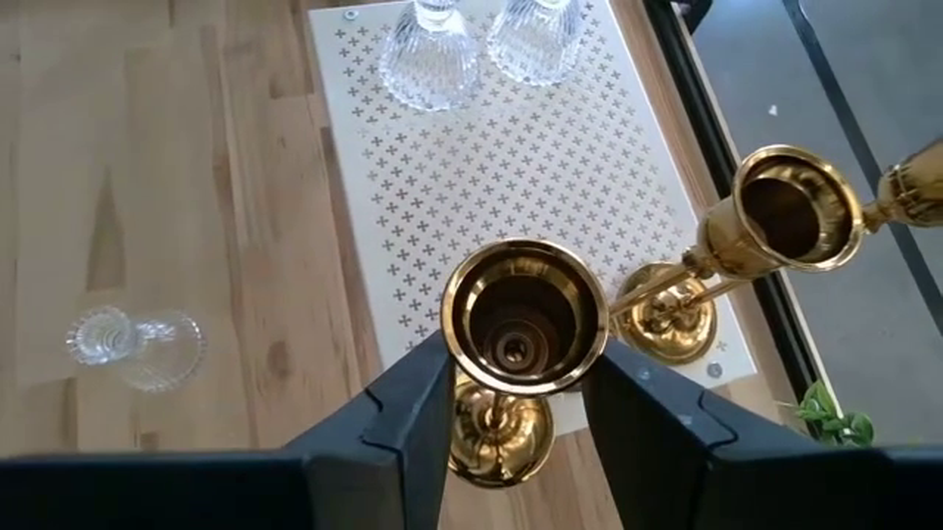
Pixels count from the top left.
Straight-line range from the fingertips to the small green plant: 39.4 cm.
